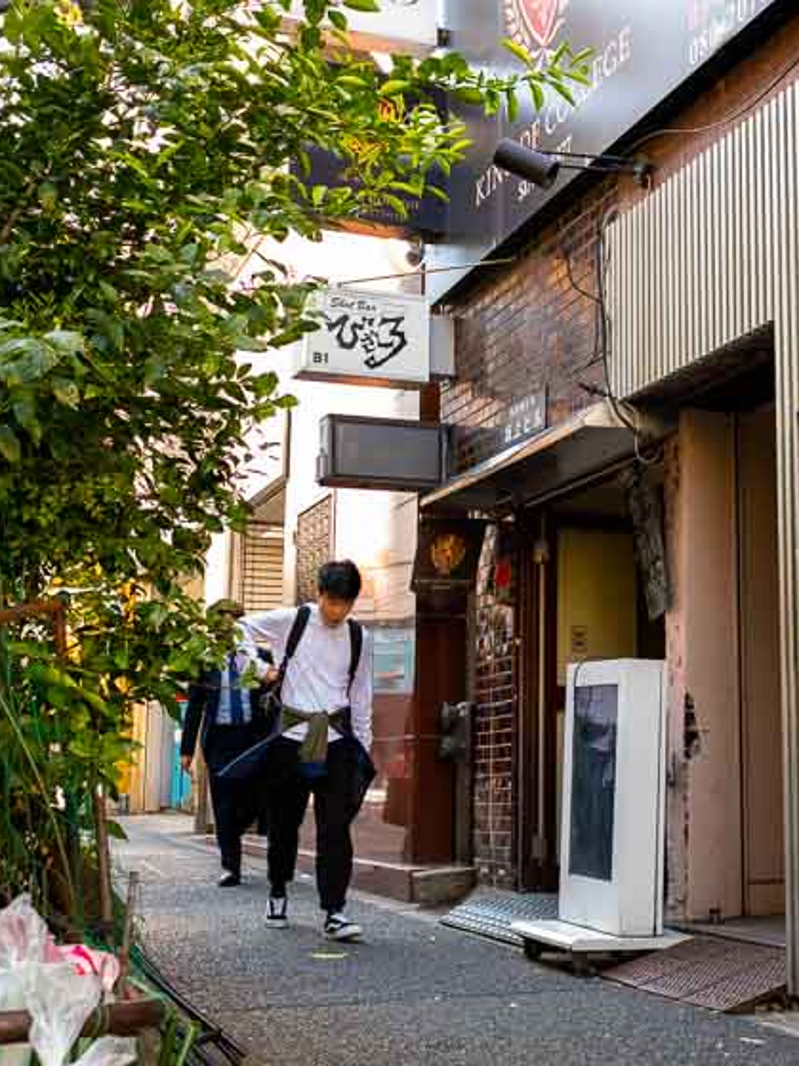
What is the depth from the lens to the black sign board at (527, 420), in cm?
918.0
